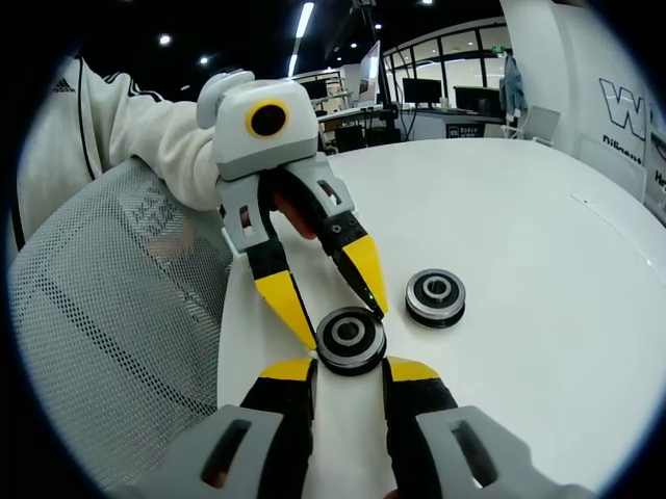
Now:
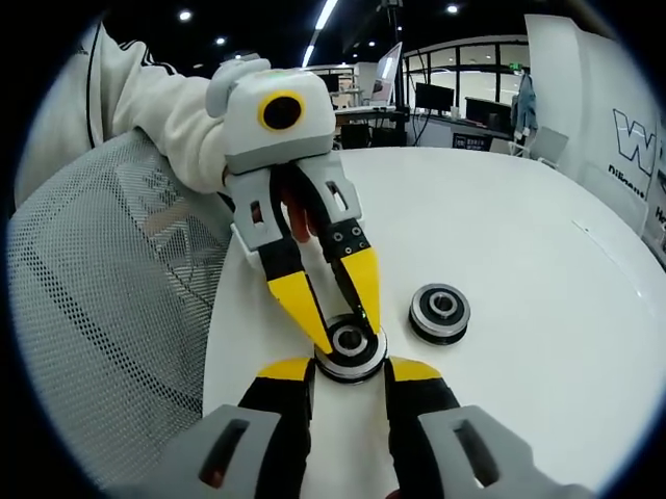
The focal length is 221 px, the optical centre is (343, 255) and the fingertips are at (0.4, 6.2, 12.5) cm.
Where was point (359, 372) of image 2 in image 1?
[360, 360]
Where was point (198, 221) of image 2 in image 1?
[204, 240]
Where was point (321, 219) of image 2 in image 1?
[316, 216]
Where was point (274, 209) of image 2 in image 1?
[261, 212]
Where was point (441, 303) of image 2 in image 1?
[435, 287]
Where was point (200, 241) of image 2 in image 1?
[206, 258]
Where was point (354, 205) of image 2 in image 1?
[346, 199]
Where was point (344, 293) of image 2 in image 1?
[349, 280]
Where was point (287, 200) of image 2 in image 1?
[280, 202]
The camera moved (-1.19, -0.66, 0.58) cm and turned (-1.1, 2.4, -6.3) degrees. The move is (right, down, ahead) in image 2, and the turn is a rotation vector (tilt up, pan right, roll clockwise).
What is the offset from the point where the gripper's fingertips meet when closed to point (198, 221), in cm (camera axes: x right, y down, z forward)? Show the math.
In image 1: (204, 240)
Lens distortion: too large to triangulate
Depth by eye ≈ 21.9 cm
Right of the camera ≈ -17.2 cm
Down from the camera ≈ -4.0 cm
From the fingertips = (right, down, depth) − fingertips = (-17.2, -4.0, 21.9) − (0.4, 6.2, 12.5) = (-17.6, -10.2, 9.4) cm
If I closed now, would that point be between the fingertips? no
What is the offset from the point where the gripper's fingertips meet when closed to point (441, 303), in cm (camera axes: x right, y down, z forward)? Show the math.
In image 1: (435, 287)
Lens distortion: too large to triangulate
Depth by eye ≈ 13.2 cm
Right of the camera ≈ 6.4 cm
Down from the camera ≈ 3.1 cm
From the fingertips = (right, down, depth) − fingertips = (6.4, 3.1, 13.2) − (0.4, 6.2, 12.5) = (6.0, -3.1, 0.7) cm
If I closed now, would that point be between the fingertips? no
